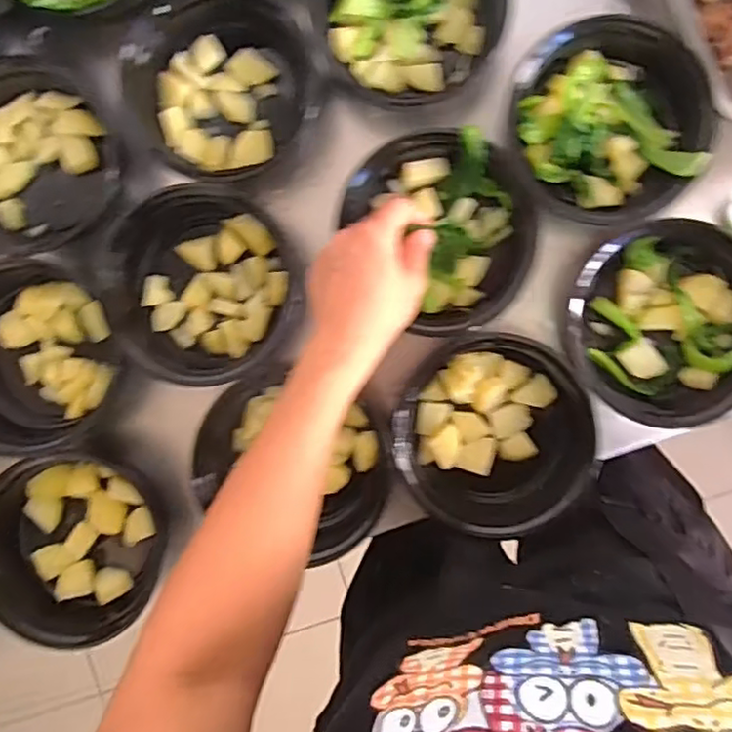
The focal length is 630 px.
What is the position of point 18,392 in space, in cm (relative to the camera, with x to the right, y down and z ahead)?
(-33.1, 2.3, 62.4)

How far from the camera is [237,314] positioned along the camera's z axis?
22.26 inches

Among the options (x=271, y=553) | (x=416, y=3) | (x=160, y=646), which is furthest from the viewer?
(x=416, y=3)

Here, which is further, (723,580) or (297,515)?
(723,580)

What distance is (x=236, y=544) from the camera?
37.8cm

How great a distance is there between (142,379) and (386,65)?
1.202 ft

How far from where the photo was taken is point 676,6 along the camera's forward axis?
47.5 cm

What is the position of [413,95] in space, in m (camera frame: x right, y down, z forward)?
(0.043, -0.245, 0.547)

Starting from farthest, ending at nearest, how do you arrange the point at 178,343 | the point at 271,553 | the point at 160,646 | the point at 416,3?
the point at 178,343 > the point at 416,3 > the point at 271,553 > the point at 160,646

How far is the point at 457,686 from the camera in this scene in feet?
0.858

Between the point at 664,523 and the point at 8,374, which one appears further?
the point at 8,374

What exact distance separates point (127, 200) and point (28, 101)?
0.119 meters

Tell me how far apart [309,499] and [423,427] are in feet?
0.600

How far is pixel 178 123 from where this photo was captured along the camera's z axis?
55.5cm

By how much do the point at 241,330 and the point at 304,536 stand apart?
22.7cm

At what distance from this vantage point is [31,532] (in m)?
0.617

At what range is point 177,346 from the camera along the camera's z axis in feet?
1.906

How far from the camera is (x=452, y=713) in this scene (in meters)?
0.249

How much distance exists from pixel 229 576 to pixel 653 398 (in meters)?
0.379

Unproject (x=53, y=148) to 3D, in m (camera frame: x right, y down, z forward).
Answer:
(-0.283, -0.198, 0.571)

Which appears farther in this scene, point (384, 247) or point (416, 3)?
point (416, 3)

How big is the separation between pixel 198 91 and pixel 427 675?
0.500 meters

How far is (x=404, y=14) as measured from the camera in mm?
510
